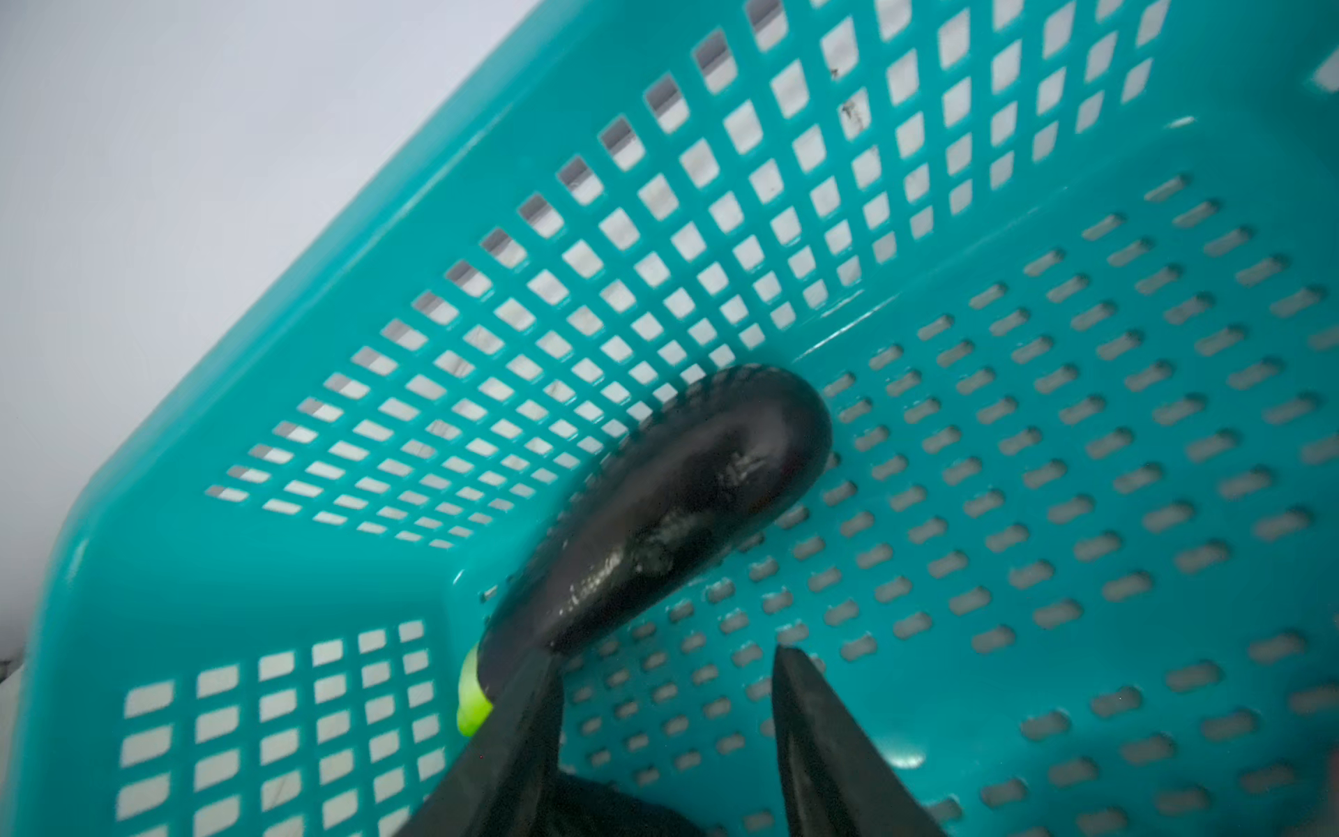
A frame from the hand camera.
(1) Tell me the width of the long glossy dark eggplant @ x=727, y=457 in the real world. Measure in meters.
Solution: 0.036 metres
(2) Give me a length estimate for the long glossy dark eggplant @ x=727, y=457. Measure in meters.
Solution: 0.119 metres
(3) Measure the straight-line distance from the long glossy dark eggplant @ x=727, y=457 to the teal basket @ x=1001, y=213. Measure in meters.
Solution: 0.102 metres
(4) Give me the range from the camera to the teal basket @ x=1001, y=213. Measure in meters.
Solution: 0.132 metres
